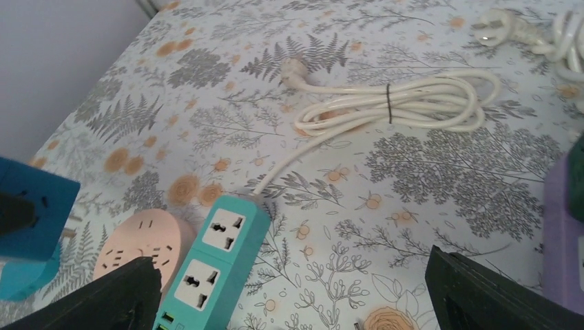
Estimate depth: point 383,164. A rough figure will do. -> 28 centimeters.
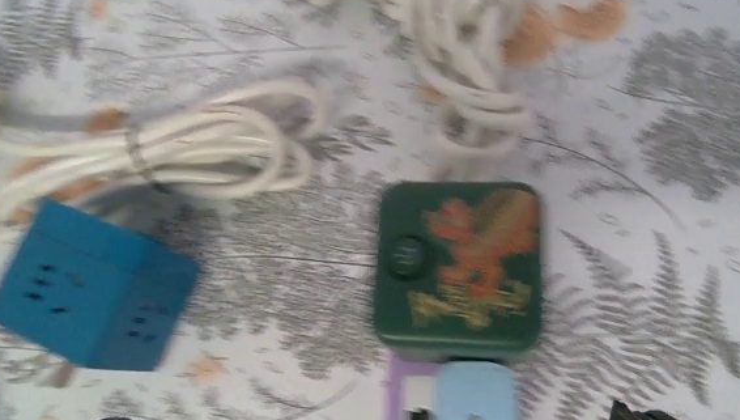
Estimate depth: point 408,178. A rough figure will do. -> 29 centimeters.
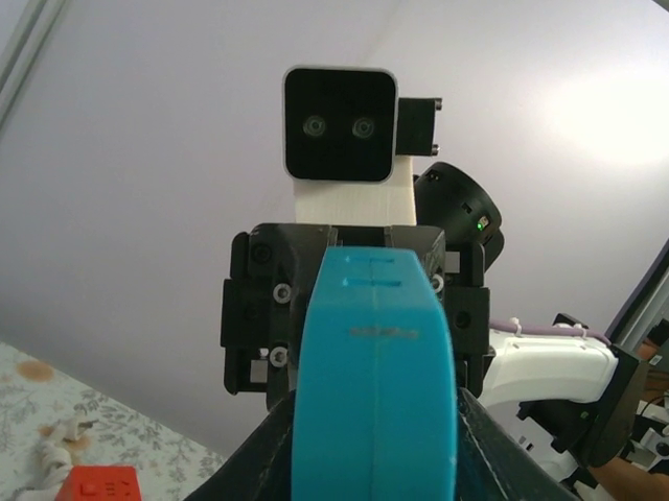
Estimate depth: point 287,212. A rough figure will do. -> 71 centimeters.
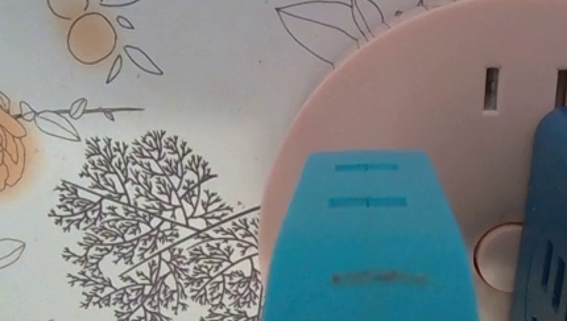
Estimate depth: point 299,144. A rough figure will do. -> 13 centimeters.
